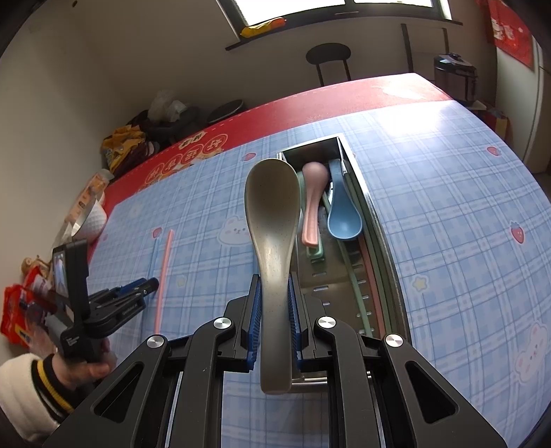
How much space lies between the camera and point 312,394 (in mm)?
142

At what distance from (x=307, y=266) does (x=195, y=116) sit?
1.16 m

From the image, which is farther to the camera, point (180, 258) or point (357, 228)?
point (180, 258)

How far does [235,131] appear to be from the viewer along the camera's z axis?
1.626 ft

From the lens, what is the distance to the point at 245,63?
0.97 meters

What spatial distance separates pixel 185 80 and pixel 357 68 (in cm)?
101.4

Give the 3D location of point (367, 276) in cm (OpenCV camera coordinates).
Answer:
(8.7, 5.0, 18.9)

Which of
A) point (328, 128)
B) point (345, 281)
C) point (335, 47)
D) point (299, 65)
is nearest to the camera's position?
point (345, 281)

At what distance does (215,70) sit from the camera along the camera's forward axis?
3.244 ft

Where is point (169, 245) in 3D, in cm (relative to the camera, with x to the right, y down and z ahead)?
(-17.3, 3.4, 32.4)

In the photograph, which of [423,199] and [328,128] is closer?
[423,199]

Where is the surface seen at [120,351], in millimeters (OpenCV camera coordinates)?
(-242, 197, 231)

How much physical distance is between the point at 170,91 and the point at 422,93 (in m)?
1.16

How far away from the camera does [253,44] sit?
0.88m

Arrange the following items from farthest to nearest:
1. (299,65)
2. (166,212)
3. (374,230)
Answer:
(299,65) > (166,212) > (374,230)

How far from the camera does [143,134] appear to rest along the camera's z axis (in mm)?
916

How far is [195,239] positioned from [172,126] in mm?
962

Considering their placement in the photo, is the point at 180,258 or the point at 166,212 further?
the point at 166,212

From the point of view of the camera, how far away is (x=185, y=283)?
0.27m

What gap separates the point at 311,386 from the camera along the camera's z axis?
11.7 centimetres

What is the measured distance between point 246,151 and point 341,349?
40.4 cm

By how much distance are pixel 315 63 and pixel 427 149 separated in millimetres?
1012

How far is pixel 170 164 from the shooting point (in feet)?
1.76
